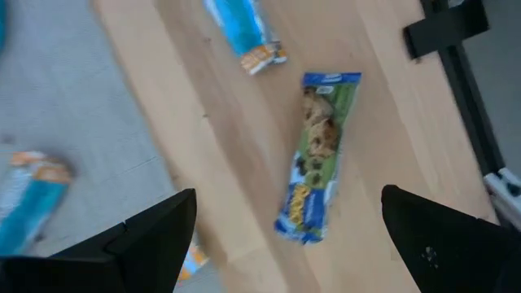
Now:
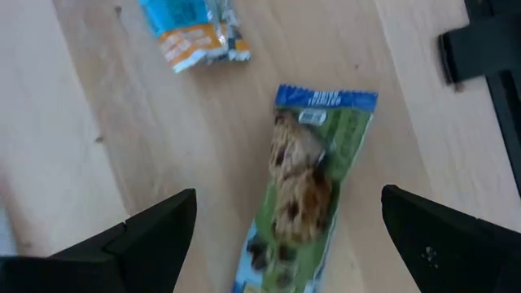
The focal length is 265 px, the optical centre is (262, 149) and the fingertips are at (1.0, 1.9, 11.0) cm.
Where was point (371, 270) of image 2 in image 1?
[369, 179]
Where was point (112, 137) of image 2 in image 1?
[212, 113]
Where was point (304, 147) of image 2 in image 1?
[321, 107]
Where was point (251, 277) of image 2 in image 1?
[298, 180]
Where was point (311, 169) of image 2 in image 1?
[326, 118]
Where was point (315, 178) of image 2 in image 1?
[329, 123]
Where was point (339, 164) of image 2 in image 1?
[341, 114]
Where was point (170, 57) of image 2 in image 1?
[247, 67]
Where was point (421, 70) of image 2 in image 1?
[393, 52]
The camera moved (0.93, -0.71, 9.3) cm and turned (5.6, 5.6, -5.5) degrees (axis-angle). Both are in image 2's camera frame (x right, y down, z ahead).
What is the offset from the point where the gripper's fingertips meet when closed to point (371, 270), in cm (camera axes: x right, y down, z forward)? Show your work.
In image 1: (369, 179)
Lens distortion: small
With the camera's turn undone = (369, 179) rotated by (-5.6, -5.6, 5.5) degrees = (337, 213)
Shift in y = 213 − 270 = -57 px
Pixels from centre = 213 − 149 = 64 px
Depth = (focal length × move down − pixels from centre × move ahead) / shift = (265 × (-0.71) − 64 × 9.3) / (-57) = (-188.15 − 595.2) / (-57) = -783.35 / (-57) = 13.7 cm
Right of the camera ≈ 5.7 cm
Down from the camera ≈ 6.4 cm
Offset = (right, down, depth) − fingertips = (5.7, 6.4, 13.7) − (1.0, 1.9, 11.0) = (4.7, 4.5, 2.7) cm
Would closing now pinch that exact spot? no
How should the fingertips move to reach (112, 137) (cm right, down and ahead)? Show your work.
In image 1: (212, 113)
Lens distortion: small
With the camera's turn undone = (212, 113) rotated by (-5.6, -5.6, 5.5) degrees = (188, 133)
Shift in x = 188 − 112 = 76 px
Pixels from centre = 188 − 262 = -74 px
Depth = (focal length × move right − pixels from centre × move ahead) / shift = (265 × 0.93 − (-74) × 9.3) / 76 = (246.45 − (-688.2)) / 76 = 934.65 / 76 = 12.3 cm
Right of the camera = (x − centre x) × depth / focal length = (112 − 262) × 12.3 / 265 = -7.0 cm
Down from the camera = (y − centre y) × depth / focal length = (137 − 149) × 12.3 / 265 = -0.6 cm
Offset = (right, down, depth) − fingertips = (-7.0, -0.6, 12.3) − (1.0, 1.9, 11.0) = (-8.0, -2.5, 1.3) cm
Would closing now pinch that exact spot? no
